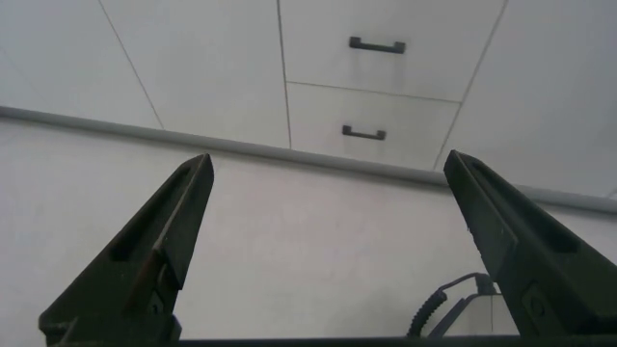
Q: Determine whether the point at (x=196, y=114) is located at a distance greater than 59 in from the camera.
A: Nope
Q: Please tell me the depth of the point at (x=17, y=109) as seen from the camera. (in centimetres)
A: 106.2 cm
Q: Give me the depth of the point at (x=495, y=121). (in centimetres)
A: 67.1 cm
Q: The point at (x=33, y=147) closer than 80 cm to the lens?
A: Nope
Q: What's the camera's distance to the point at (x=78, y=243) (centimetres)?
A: 84.1 cm
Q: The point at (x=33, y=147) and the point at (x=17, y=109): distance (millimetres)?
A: 137 mm
